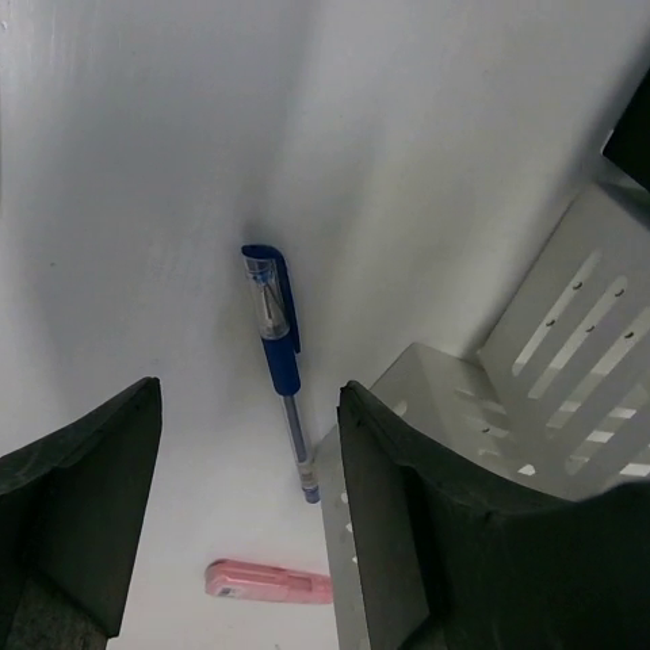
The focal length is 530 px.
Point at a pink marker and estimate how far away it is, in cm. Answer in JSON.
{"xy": [232, 578], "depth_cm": 30.5}
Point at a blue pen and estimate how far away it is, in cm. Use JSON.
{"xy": [264, 263], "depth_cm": 16.5}
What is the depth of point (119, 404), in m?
0.120
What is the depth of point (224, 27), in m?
0.125
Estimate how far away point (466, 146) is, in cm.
14.7
